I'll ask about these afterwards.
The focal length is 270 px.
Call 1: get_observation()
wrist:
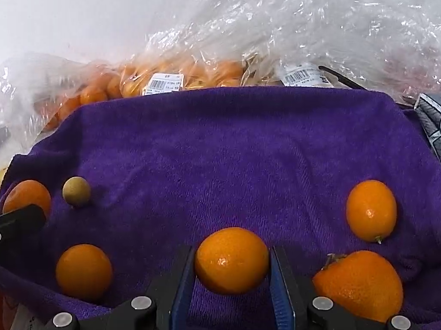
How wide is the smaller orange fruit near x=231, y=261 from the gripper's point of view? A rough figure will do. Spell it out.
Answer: three centimetres
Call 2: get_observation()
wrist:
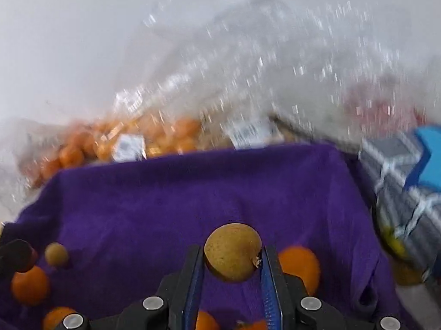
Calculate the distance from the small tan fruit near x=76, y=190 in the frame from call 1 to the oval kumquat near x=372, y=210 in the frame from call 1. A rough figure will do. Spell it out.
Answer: twenty centimetres
